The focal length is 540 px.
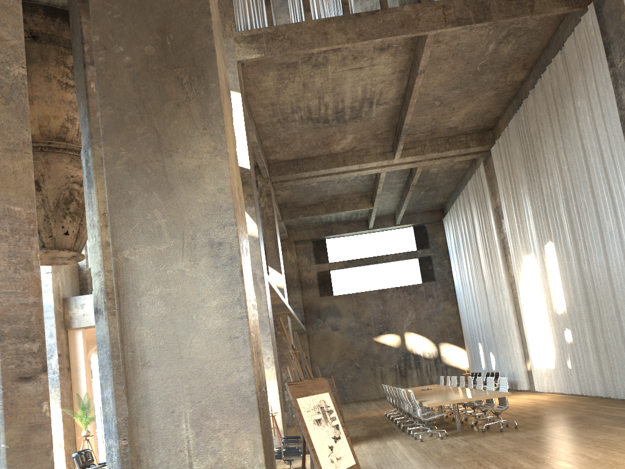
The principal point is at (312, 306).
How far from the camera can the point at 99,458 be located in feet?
151

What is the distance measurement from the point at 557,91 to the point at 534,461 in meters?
10.3

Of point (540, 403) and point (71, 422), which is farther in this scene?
point (540, 403)

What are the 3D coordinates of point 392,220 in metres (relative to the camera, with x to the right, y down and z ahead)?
(4.20, -4.55, 28.30)

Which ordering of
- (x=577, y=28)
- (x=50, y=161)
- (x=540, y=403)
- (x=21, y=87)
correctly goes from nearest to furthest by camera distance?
(x=21, y=87), (x=50, y=161), (x=577, y=28), (x=540, y=403)

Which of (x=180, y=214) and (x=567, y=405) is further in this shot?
(x=567, y=405)

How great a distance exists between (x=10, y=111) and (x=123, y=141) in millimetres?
884

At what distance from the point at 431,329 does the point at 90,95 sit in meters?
23.8

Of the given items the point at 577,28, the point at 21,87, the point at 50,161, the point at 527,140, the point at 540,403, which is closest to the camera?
the point at 21,87

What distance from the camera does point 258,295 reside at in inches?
449

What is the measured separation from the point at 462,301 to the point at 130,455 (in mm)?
23596

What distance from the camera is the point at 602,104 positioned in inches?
463

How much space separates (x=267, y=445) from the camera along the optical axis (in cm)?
448

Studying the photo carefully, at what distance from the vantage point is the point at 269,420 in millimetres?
4835

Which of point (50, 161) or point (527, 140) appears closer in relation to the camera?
point (50, 161)

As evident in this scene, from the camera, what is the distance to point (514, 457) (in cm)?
788

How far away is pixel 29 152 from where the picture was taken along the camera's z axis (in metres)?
4.09

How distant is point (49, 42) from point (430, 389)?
11.9 metres

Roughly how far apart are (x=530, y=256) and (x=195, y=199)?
48.1 feet

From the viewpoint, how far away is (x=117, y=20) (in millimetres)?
4813

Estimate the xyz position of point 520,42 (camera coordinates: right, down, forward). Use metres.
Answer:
(5.41, -6.86, 13.92)

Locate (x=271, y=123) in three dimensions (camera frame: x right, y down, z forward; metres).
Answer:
(-1.26, -5.63, 16.42)

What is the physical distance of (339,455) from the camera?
4.51m
